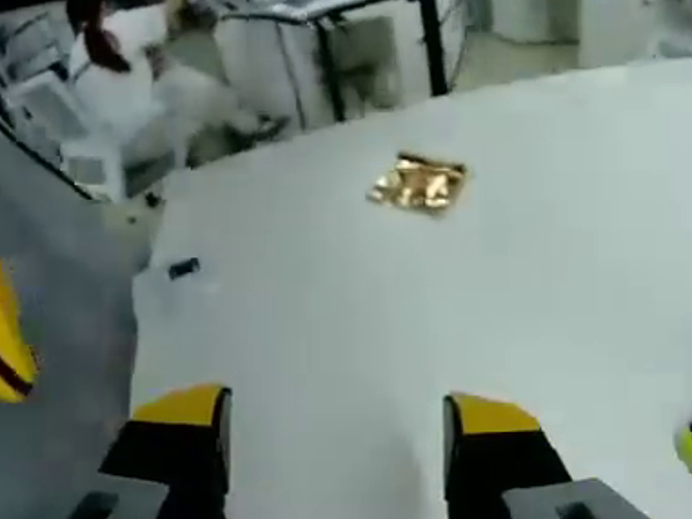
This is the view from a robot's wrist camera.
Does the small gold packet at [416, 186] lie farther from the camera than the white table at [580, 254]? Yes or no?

Yes.

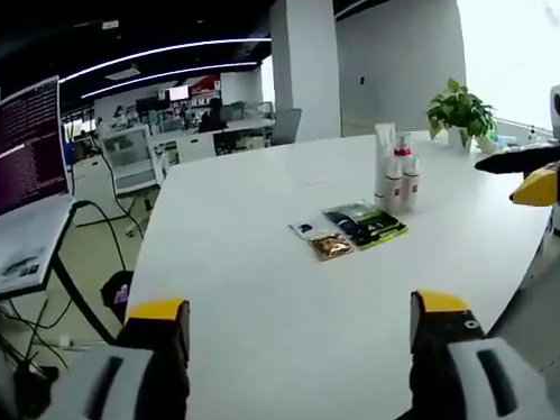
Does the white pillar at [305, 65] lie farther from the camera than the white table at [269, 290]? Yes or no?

Yes.

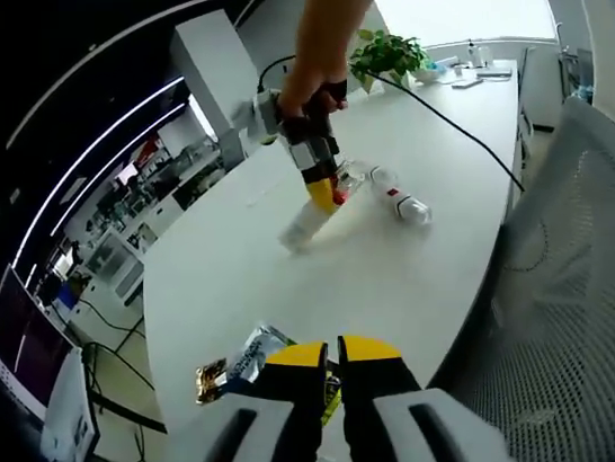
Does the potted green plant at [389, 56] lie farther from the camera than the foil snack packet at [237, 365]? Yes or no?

Yes.

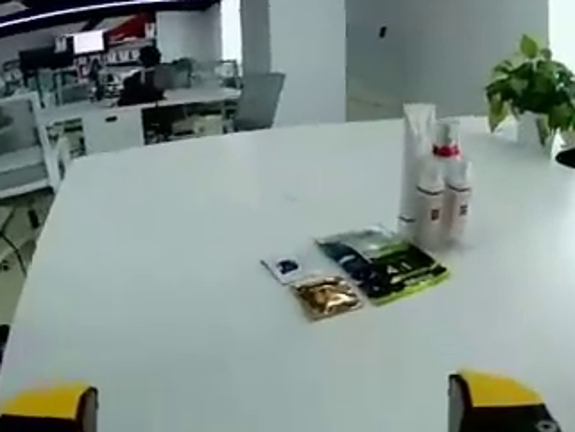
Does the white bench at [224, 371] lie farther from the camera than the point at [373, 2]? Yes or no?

No.

